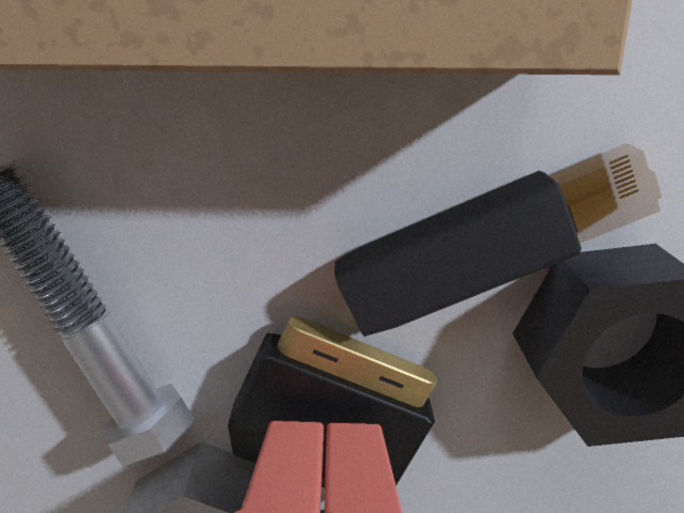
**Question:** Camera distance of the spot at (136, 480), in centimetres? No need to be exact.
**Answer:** approx. 14 cm

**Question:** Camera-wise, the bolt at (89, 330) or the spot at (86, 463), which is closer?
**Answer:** the bolt at (89, 330)

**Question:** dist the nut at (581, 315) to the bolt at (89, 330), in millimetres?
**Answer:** approx. 87 mm

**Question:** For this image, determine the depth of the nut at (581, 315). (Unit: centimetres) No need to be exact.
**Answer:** approx. 11 cm

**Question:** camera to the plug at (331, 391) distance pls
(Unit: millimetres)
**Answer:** approx. 121 mm

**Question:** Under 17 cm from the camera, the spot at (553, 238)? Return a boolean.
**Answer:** true

